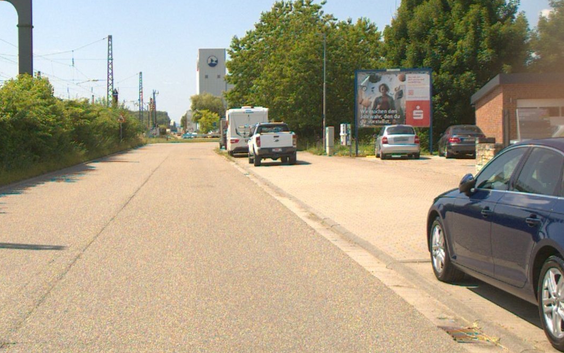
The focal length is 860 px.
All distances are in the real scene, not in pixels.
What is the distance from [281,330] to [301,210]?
1017cm

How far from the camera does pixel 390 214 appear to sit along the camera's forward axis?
1531 centimetres

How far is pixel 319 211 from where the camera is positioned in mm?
16377

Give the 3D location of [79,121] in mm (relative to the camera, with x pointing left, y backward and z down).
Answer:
(9770, -40813, -2531)

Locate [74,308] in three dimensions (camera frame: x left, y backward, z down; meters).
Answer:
(1.79, -7.35, 1.09)

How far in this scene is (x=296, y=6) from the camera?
59294 mm

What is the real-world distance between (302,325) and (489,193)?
2156mm

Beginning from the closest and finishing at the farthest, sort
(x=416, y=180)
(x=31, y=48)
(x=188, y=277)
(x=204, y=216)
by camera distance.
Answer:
(x=188, y=277) → (x=204, y=216) → (x=416, y=180) → (x=31, y=48)

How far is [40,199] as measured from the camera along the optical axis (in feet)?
60.0

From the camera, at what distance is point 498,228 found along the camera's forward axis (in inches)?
288

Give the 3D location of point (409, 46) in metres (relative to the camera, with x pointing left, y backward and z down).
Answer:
(-6.90, -46.94, -6.71)

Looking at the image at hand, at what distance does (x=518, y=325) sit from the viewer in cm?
701

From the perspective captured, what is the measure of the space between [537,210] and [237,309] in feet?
8.53

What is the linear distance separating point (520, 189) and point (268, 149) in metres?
29.9

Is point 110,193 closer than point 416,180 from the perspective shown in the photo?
Yes

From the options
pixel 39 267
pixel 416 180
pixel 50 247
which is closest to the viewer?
pixel 39 267

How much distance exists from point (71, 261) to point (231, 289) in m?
2.47

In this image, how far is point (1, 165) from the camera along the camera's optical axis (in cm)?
2396

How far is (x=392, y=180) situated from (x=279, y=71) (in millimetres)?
33114

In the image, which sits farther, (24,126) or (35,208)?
(24,126)

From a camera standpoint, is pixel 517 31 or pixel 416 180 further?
pixel 517 31

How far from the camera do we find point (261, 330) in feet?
21.7

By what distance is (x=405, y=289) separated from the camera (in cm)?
865
